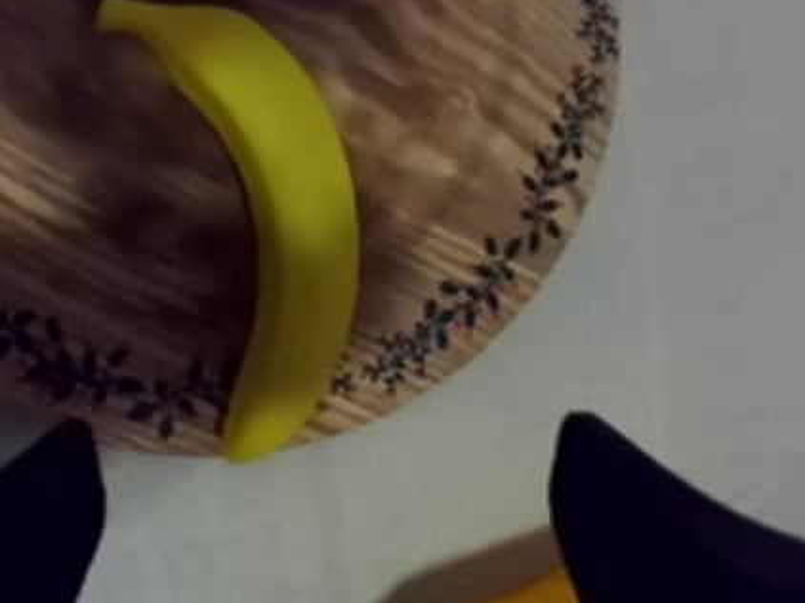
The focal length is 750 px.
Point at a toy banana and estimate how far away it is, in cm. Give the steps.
Location: (296, 243)
Edges: (196, 6), (315, 411)
Size in the image = √((315 - 196)² + (411 - 6)²) = 422 px
Physical size ≈ 12.5 cm
Depth = focal length × physical size / size in the image = 750 × 12.5 / 422 = 22.2 cm
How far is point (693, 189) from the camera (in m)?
0.316
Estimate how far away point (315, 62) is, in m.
0.238
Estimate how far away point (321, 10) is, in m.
0.236
